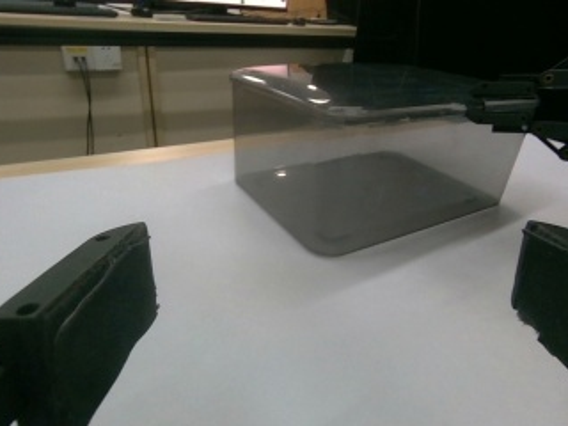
Operator: Please determine how far apart the spot at (x=370, y=299) and the spot at (x=465, y=144) are. Use cm.
Robot: 14.6 cm
Operator: Let me check the distance from the spot at (x=503, y=332) to the spot at (x=149, y=98). Use cm.
Robot: 145.5 cm
Operator: Okay, how far behind the spot at (x=465, y=144) does the spot at (x=123, y=78) sit, in cm?
Robot: 106.2 cm
Operator: How much distance separates the camera from the spot at (x=503, y=332), in cm?
Robot: 22.3 cm
Operator: What's the spatial distance between the spot at (x=368, y=148) and the spot at (x=212, y=80), in cm?
Robot: 142.1 cm
Operator: Need to know the nearer one: the spot at (x=368, y=148) or the spot at (x=212, y=80).
Robot: The spot at (x=368, y=148)
Operator: Is the spot at (x=370, y=299) less than 40 cm out from the lens?
Robot: Yes
